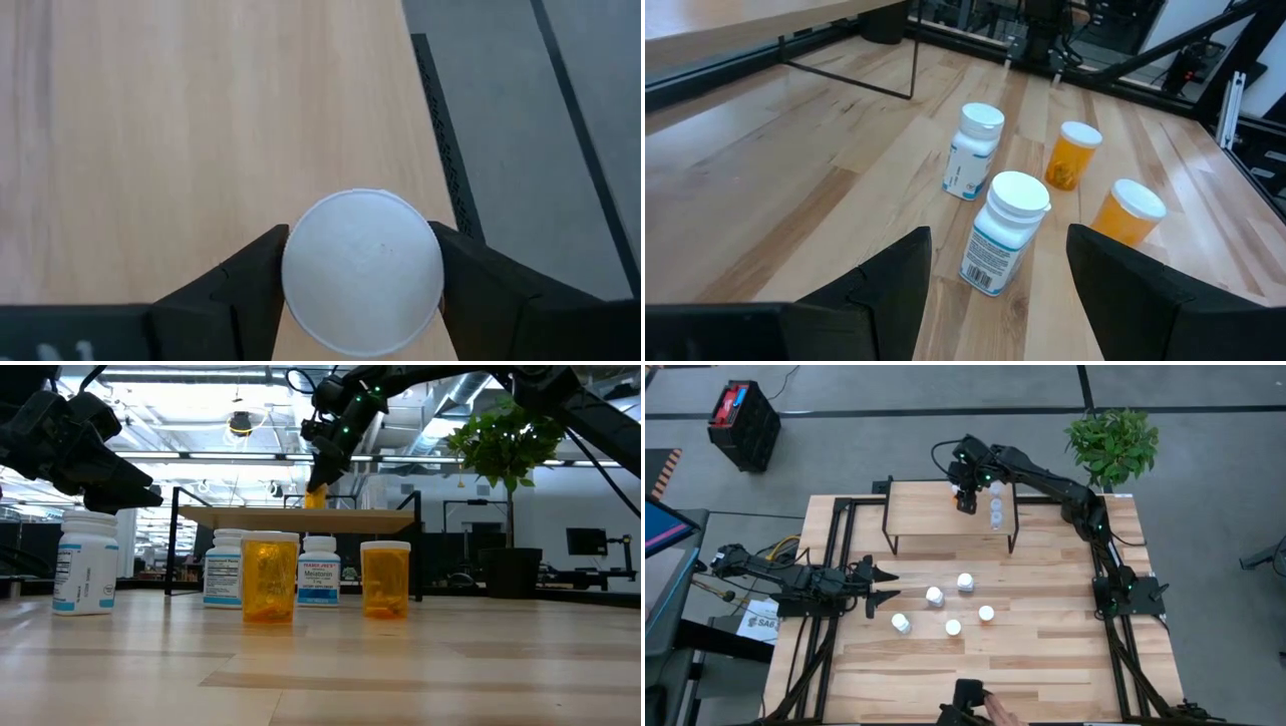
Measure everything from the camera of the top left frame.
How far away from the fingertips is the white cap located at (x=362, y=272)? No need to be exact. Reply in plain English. roughly 2 cm
